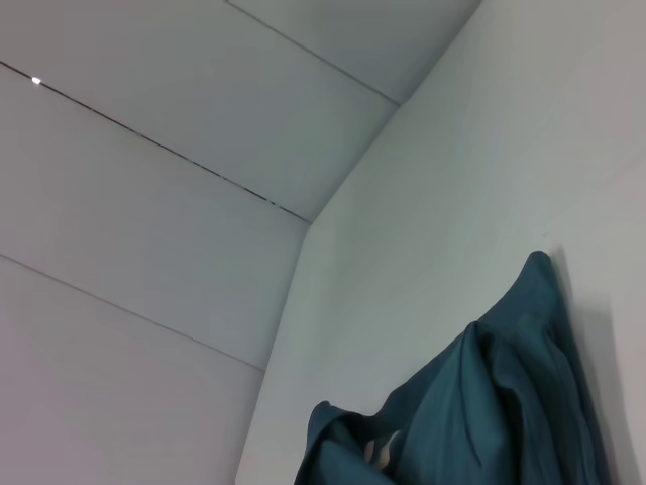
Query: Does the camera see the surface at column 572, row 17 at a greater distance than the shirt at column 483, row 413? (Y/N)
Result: Y
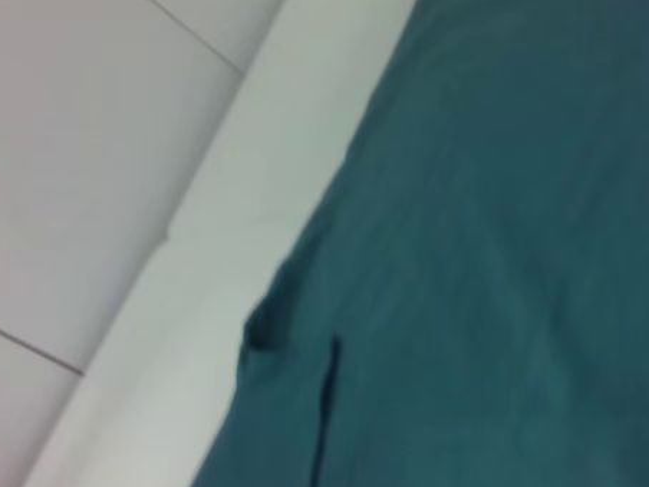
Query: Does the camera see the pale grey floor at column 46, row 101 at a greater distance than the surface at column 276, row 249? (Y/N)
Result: Y
